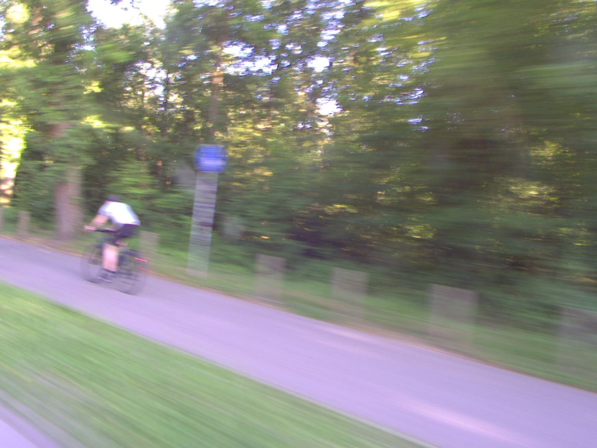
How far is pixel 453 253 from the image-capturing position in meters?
9.20

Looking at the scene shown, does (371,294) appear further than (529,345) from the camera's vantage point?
Yes

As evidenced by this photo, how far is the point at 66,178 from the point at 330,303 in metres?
8.19

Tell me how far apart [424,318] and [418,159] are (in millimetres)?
3939

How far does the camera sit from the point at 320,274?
977 cm

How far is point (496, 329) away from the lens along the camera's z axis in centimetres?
696

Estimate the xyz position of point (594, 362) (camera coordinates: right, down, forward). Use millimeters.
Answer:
(4184, 1892, 5687)

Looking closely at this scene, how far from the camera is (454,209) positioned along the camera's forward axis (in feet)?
27.0

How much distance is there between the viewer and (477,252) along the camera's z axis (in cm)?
868

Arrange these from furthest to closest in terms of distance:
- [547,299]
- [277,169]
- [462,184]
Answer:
[277,169] → [462,184] → [547,299]

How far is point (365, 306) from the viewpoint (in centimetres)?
781

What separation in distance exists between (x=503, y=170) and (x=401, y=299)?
13.0 feet

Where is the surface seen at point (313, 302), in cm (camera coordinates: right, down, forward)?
(29, 148, 756)

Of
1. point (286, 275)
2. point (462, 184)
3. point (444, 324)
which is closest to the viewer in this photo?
point (444, 324)

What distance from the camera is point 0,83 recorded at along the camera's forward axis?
9.86 metres

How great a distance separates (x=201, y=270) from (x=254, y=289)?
248 centimetres

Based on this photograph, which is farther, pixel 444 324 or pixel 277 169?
pixel 277 169

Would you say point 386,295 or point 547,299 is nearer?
point 547,299

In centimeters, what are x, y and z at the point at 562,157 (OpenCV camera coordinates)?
(440, -106, 676)

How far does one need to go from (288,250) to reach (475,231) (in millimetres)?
5641

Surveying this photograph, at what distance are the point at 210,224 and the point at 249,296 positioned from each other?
620 inches

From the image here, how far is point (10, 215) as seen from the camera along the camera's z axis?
56.9 ft

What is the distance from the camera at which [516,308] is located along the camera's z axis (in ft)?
22.3
